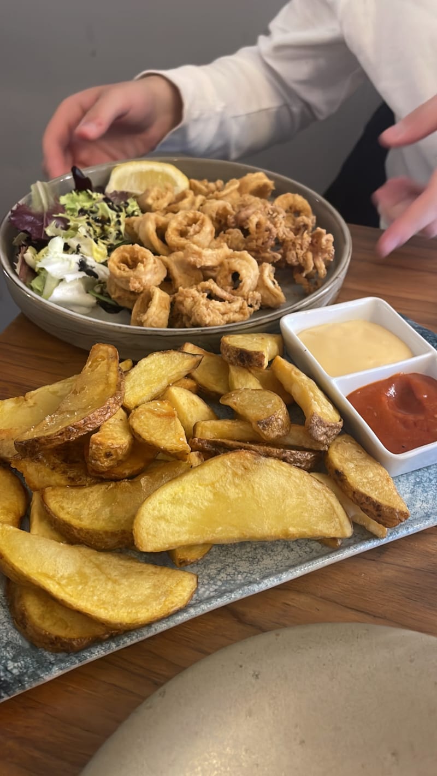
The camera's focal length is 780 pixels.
(1) Report the depth value at the yellow aioli sauce. In metres, please. No need to be exact.
Solution: 0.43 m
(2) Compared with the fried calamari ring at 210,306, is the lemon wedge at 145,177 farther from the camera?
Solution: yes
(3) Now find how far the potato wedge at 237,505 is from the yellow aioli sauce at 353,346. In metres, please. No need to be exact.
Solution: 0.13 m
(4) Relative to the camera, is point 316,45 nearer than the potato wedge at 237,505?
Solution: no
(5) What is the depth value of point 252,652 in metres? No need to be exact.
Solution: 0.30 m
